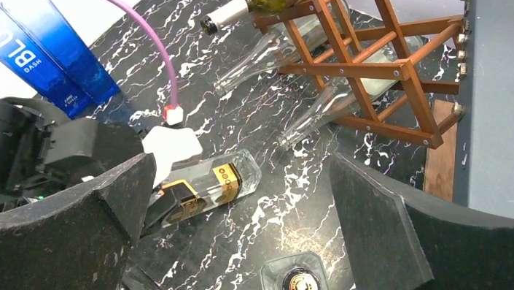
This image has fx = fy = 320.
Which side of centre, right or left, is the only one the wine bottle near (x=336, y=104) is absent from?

Left

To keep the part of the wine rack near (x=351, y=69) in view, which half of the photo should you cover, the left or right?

Left

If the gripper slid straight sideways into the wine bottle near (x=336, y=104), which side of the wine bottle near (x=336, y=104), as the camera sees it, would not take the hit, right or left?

Right

